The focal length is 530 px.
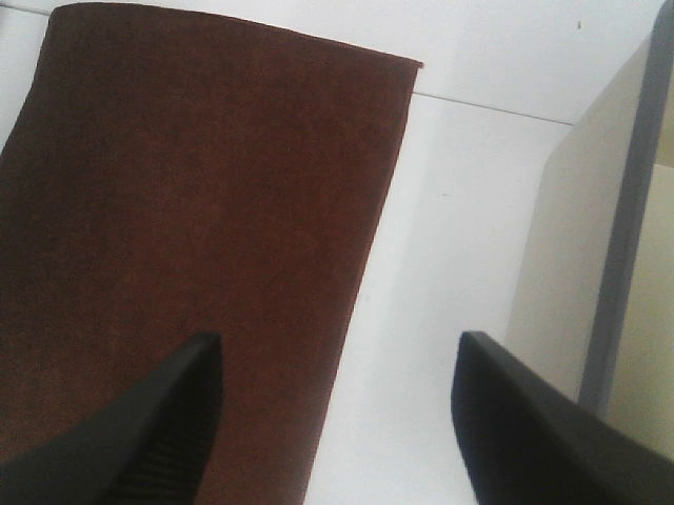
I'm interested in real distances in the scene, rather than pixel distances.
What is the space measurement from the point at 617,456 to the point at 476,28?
45.8cm

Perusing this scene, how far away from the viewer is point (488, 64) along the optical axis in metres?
0.463

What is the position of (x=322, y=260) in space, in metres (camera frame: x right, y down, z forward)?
(-0.012, 0.021, 0.431)

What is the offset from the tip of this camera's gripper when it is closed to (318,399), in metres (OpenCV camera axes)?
(-0.015, 0.097, 0.292)

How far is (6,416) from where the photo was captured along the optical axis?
1.354 feet

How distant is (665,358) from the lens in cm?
41.0

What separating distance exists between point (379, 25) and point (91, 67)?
0.255m

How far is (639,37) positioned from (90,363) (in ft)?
1.760

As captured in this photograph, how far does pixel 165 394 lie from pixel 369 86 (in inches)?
15.93

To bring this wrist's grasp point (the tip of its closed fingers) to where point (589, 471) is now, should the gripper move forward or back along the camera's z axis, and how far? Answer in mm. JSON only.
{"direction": "back", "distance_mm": 53}

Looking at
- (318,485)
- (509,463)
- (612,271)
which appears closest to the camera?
(509,463)

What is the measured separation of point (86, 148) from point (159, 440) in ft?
1.390

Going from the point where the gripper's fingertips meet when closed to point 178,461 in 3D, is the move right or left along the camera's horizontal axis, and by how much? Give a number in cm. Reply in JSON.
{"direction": "left", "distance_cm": 2.8}

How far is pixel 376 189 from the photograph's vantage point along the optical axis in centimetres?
44.2

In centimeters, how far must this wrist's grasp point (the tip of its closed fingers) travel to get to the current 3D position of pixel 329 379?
30.7

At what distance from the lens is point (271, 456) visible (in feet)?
1.329

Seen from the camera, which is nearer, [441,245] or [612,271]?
[612,271]

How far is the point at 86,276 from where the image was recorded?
43.1 cm

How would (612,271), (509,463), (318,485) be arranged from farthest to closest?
1. (318,485)
2. (612,271)
3. (509,463)

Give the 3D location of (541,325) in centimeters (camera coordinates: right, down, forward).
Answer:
(15.0, 6.7, 38.9)

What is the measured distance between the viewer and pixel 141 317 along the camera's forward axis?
0.424 meters

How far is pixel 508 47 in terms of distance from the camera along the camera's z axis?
46.6 cm

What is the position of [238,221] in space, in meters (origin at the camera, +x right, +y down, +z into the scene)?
(-0.082, -0.011, 0.436)

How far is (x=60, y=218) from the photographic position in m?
0.439

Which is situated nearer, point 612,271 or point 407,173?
point 612,271

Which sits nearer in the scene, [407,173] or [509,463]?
[509,463]

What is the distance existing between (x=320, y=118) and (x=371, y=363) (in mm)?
209
